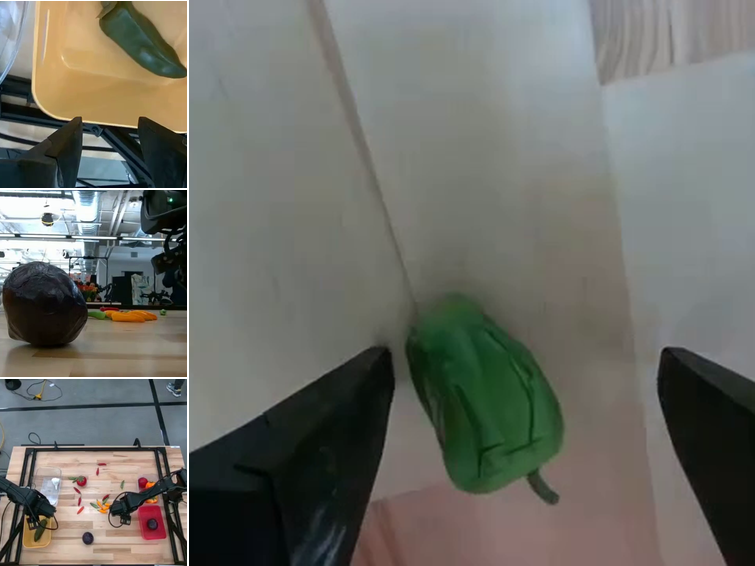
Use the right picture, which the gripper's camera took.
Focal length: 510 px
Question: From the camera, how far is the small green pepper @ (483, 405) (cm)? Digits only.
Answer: 9.4

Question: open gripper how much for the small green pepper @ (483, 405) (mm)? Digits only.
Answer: 24

